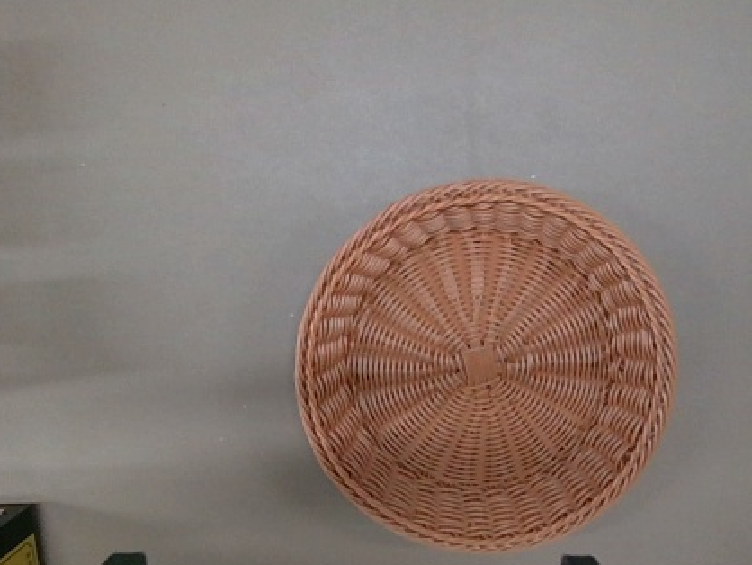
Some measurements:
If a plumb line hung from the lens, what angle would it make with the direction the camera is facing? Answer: approx. 5 degrees
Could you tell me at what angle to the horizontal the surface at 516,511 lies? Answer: approx. 49 degrees
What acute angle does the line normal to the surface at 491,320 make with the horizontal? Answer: approx. 89 degrees
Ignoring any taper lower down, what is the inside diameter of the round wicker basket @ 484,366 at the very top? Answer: approx. 0.275 m
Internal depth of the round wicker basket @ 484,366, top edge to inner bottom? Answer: approx. 0.046 m
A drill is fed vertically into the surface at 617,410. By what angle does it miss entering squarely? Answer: approx. 50 degrees
